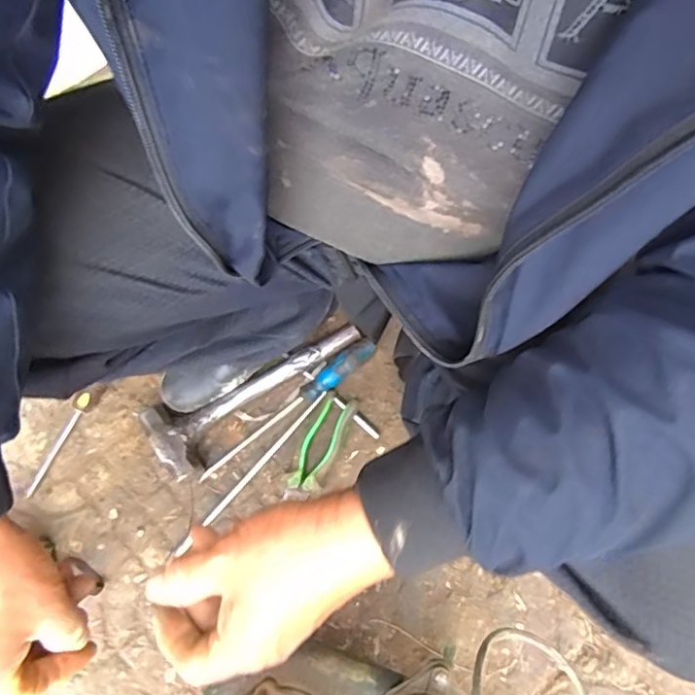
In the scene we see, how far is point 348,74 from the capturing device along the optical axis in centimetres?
26.5

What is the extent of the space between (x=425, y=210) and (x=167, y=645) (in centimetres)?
28.8

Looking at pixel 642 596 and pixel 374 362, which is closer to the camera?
pixel 642 596

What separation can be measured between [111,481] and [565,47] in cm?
71.4

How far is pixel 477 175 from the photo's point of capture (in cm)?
25.7

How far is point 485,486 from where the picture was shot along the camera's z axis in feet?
0.824

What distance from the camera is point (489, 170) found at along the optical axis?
257mm

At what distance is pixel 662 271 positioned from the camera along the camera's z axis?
259 mm

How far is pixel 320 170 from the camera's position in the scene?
31.2cm

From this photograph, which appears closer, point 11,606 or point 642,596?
point 642,596

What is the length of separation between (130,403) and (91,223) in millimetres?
425

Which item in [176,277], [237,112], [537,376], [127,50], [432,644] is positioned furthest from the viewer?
[432,644]

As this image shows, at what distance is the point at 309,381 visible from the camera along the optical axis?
75.5cm

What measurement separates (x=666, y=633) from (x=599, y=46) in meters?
0.286

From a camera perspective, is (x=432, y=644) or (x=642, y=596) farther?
(x=432, y=644)

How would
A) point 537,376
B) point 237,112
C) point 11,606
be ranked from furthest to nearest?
point 11,606, point 537,376, point 237,112

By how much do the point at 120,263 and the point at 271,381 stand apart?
0.350 metres

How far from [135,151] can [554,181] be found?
12.51 inches

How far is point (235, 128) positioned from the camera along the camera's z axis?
242mm

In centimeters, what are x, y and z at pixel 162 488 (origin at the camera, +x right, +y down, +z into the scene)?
(-23.7, 18.6, 74.5)

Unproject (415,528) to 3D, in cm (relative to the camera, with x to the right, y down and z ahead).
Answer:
(3.3, 8.6, 26.2)

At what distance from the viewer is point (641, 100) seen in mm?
174

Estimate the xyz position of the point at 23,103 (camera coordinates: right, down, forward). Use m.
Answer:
(-0.155, -0.117, 0.291)
